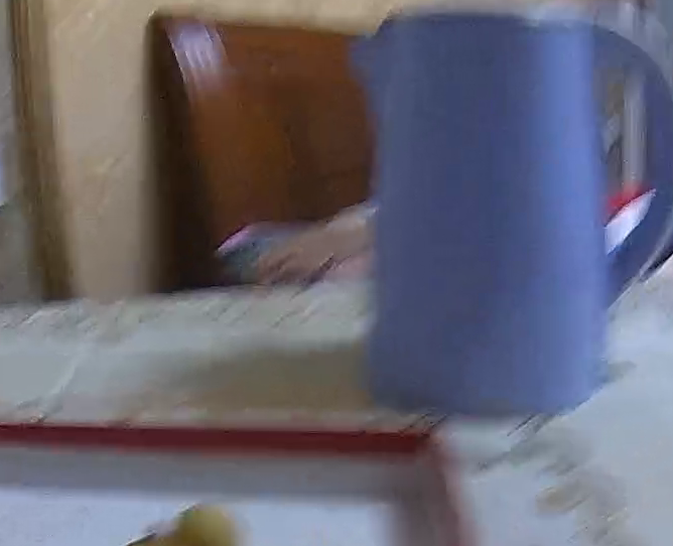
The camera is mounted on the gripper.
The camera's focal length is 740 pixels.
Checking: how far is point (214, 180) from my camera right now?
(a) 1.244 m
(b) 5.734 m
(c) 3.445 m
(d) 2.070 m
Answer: a
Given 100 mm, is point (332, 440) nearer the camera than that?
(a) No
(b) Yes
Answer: a
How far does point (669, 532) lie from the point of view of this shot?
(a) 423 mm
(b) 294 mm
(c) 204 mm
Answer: b
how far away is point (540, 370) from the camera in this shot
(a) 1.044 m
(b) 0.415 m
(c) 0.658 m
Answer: b
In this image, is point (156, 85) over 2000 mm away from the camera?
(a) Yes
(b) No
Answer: b
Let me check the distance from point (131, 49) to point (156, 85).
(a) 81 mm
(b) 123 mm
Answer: a
